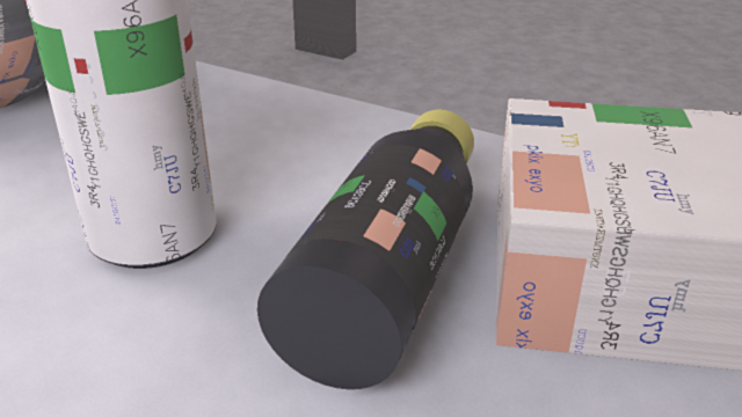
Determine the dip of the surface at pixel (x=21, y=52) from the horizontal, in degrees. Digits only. 66
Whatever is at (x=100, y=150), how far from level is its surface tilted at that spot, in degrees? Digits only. 90
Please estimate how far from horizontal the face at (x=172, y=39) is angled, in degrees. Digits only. 90
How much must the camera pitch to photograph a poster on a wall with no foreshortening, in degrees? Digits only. 32
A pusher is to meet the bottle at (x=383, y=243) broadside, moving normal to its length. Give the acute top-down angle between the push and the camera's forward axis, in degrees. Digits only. 71
